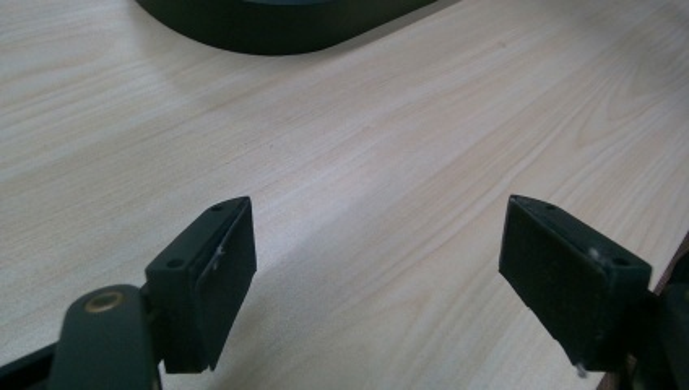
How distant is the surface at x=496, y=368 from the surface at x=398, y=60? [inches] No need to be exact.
6 inches.

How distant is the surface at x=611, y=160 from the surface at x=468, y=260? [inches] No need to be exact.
5 inches.

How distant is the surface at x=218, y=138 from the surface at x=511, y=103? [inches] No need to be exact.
6 inches.

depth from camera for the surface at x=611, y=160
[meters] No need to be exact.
0.20 meters.

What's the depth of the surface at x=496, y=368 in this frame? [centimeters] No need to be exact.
14 centimeters.

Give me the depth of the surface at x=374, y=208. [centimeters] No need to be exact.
16 centimeters.

